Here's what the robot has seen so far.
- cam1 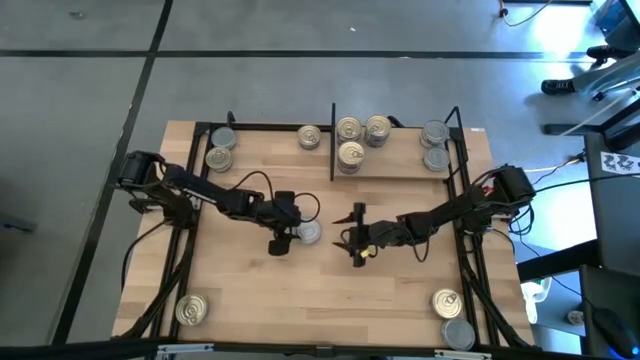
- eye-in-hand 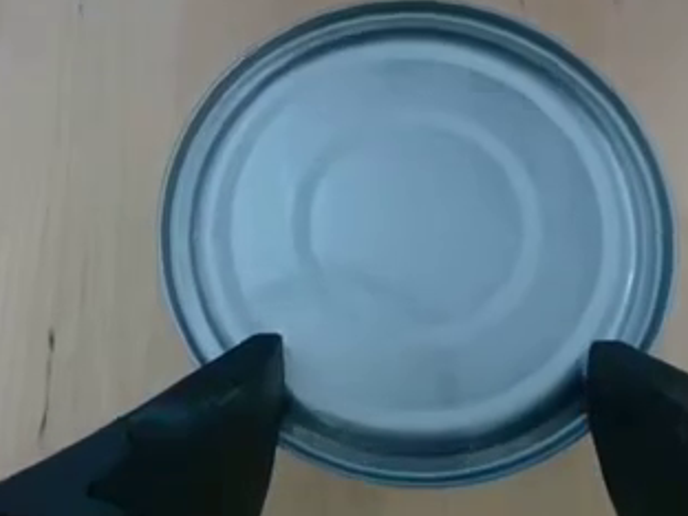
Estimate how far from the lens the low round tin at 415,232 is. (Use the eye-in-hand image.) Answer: 11.4 centimeters.
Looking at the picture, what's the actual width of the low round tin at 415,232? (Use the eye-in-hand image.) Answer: 7.5 centimeters.
